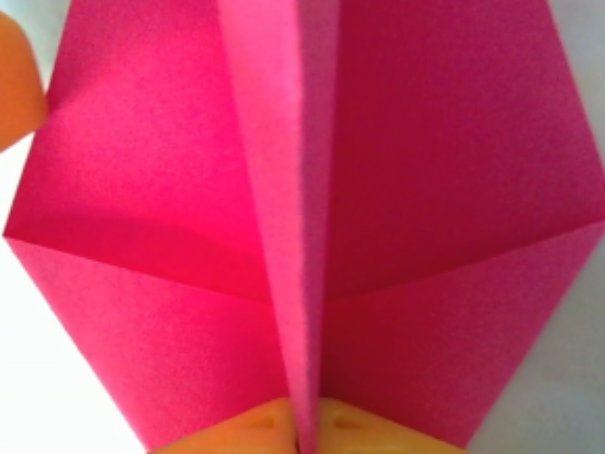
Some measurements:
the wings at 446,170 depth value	6.7 cm
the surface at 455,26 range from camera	6.3 cm
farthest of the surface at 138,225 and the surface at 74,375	the surface at 74,375
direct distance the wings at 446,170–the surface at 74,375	14.2 cm
